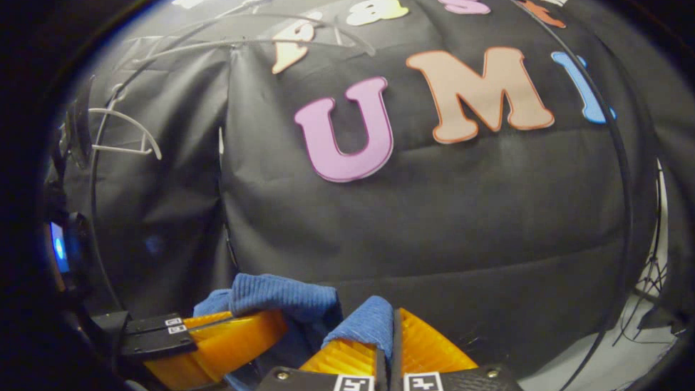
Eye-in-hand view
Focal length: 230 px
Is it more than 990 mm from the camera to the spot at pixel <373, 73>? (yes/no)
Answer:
no
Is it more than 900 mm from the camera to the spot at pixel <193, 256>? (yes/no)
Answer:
no
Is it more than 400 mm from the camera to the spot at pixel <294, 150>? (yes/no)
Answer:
yes
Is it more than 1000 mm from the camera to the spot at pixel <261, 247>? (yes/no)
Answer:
no
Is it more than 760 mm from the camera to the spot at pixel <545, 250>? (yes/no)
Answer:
no
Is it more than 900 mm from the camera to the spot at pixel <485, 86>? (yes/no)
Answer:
no
